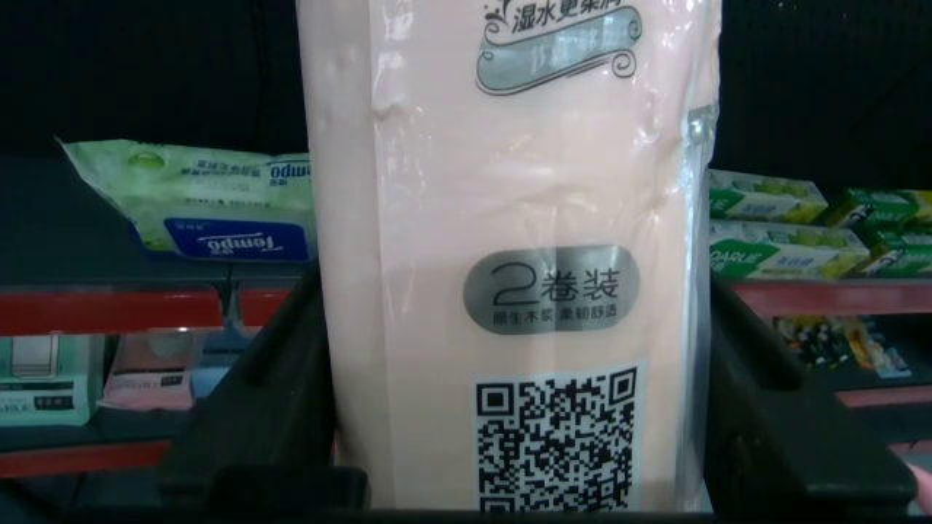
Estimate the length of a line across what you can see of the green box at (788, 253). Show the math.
Real size ~ 6.0 cm
Edge pixels: (788, 278), (790, 224)
Apparent size = sqrt((790 - 788)**2 + (278 - 224)**2) = 54 px
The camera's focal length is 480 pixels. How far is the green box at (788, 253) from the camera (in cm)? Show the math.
Distance = focal length * real size / apparent size = 480 * 6.0 / 54 = 53.3 cm
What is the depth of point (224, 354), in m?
0.713
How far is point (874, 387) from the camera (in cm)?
95.1
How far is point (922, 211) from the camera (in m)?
0.569
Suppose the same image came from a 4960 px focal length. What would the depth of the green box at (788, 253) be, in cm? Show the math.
Distance = focal length * real size / apparent size = 4960 * 6.0 / 54 = 551.1 cm
